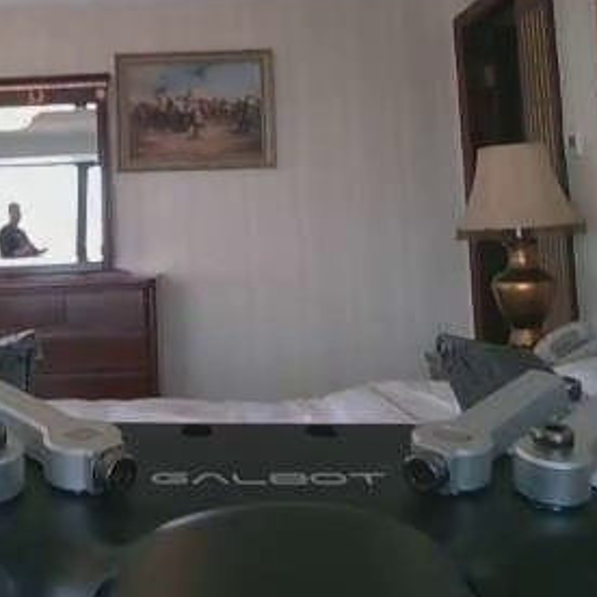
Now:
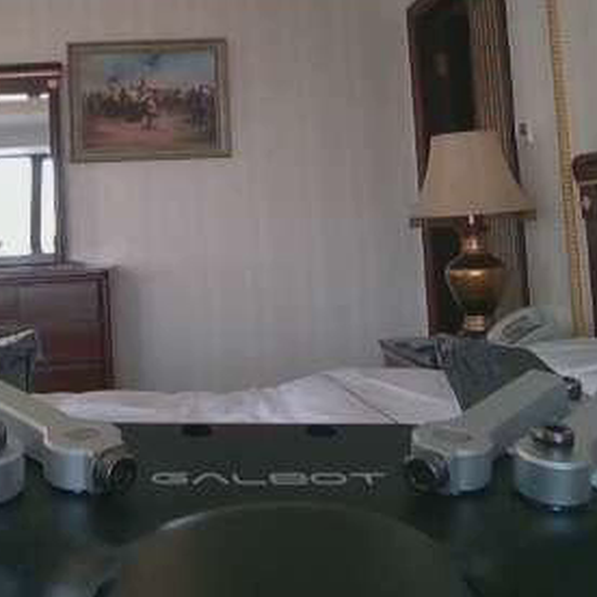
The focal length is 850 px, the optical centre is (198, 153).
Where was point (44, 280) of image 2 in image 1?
[90, 287]
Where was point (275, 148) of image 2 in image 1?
[321, 158]
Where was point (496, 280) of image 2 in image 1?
[544, 294]
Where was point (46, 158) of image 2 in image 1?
[93, 167]
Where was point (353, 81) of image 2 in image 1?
[399, 92]
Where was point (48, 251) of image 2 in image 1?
[95, 260]
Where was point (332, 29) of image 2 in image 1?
[378, 40]
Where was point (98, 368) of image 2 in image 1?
[144, 376]
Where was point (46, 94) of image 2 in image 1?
[94, 104]
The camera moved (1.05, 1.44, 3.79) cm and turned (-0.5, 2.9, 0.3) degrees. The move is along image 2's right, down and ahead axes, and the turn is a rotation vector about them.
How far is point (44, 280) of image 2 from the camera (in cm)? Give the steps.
Match in image 1: (90, 287)
Lens distortion: small
With the camera's turn undone = (90, 287) rotated by (0.5, -2.9, -0.3) degrees = (47, 281)
Parallax in x = 47 - 44 = 3 px, too small to triangulate
Depth ≈ 368.2 cm
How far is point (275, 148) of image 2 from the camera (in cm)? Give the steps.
Match in image 1: (321, 158)
Lens distortion: small
With the camera's turn undone = (321, 158) rotated by (0.5, -2.9, -0.3) degrees = (277, 150)
Parallax in x = 277 - 275 = 2 px, too small to triangulate
Depth ≈ 426.2 cm
